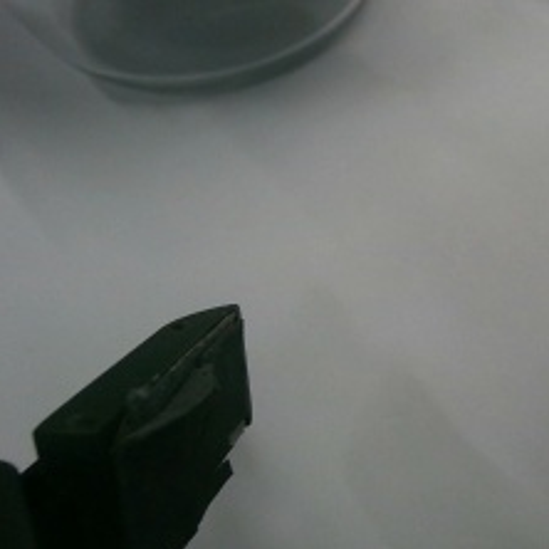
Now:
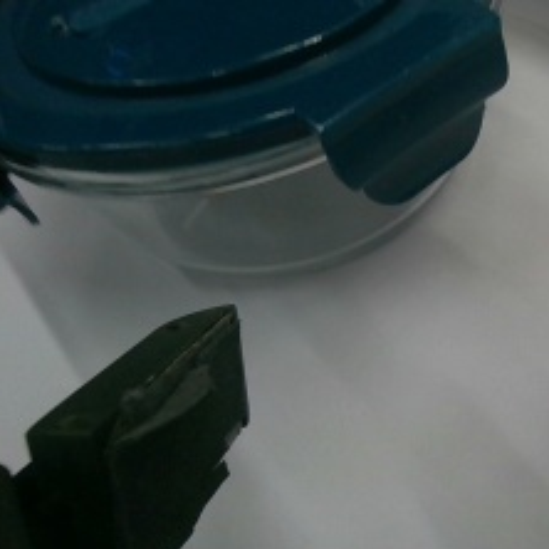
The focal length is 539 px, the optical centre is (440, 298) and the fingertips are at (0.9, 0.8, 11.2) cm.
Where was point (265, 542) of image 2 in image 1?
[267, 523]
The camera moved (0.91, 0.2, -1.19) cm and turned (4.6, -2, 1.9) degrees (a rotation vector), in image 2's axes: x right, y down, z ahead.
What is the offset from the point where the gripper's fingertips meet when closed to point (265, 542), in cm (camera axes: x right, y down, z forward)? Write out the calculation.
Match in image 1: (267, 523)
Lens distortion: small
With the camera's turn undone = (267, 523) rotated by (-4.6, 2, -1.9) degrees = (290, 579)
Shift in y = 579 - 542 = 37 px
Pixels from centre = 579 - 298 = 281 px
Depth = (focal length × move down - pixels from centre × move ahead) / shift = (539 × 0.2 - 281 × (-1.19)) / 37 = (107.8 - (-334.39)) / 37 = 442.19 / 37 = 12.0 cm
Right of the camera = (x - centre x) × depth / focal length = (265 - 440) × 12.0 / 539 = -3.9 cm
Down from the camera = (y - centre y) × depth / focal length = (542 - 298) × 12.0 / 539 = 5.4 cm
From the fingertips = (right, down, depth) - fingertips = (-3.9, 5.4, 12.0) - (0.9, 0.8, 11.2) = (-4.8, 4.6, 0.8) cm
Would the fingertips close on that exact spot? no
